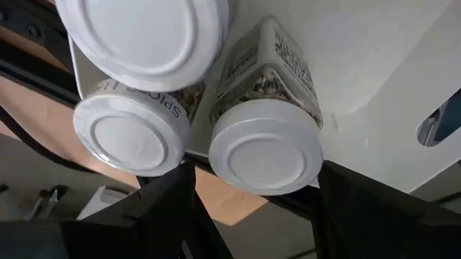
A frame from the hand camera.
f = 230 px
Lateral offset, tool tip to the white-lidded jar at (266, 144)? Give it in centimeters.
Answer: 0.3 centimetres to the right, more or less.
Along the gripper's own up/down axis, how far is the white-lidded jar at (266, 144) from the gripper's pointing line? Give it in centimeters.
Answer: Target offset 2.2 centimetres up.
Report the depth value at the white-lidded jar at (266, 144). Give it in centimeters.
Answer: Estimated at 8.6 centimetres.
